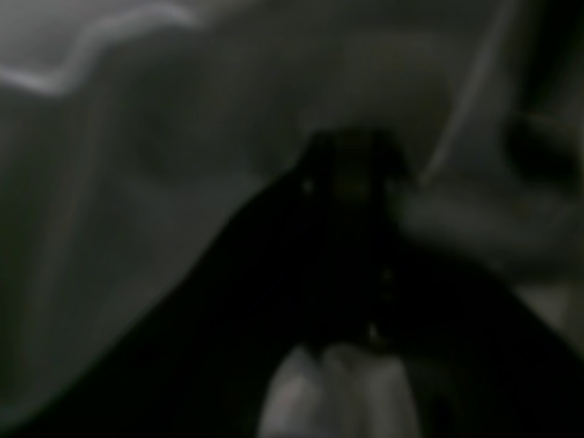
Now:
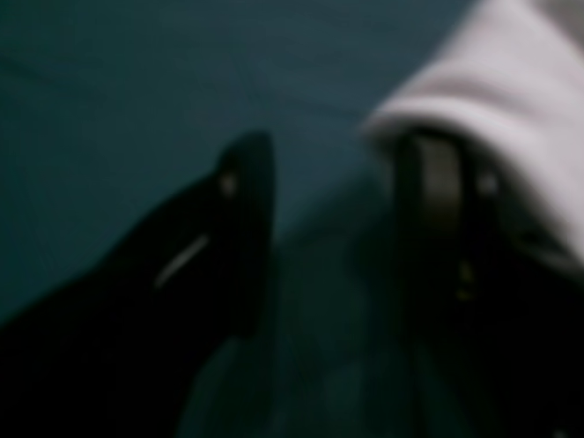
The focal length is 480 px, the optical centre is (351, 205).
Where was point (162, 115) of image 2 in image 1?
out of view
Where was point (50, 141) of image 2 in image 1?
out of view
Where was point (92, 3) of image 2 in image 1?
out of view
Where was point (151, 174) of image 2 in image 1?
out of view
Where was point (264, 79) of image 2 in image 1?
out of view
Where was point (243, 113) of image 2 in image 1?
out of view
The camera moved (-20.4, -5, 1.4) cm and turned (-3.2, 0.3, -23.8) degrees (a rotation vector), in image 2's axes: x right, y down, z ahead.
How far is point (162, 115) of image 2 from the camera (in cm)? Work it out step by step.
Match in image 1: out of view, so can't triangulate
Estimated depth ≈ 14.4 cm
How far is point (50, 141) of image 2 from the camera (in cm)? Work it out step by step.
Match in image 1: out of view, so can't triangulate
Estimated depth ≈ 14.2 cm
